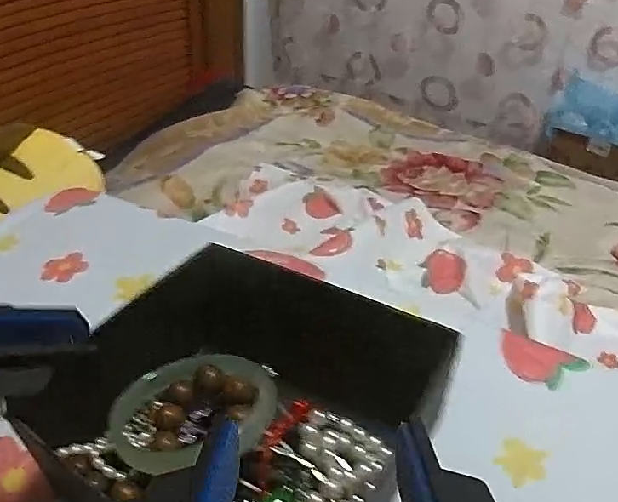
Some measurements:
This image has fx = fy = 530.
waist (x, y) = not in view
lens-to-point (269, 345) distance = 25 centimetres
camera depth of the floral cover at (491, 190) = 107 centimetres
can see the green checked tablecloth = no
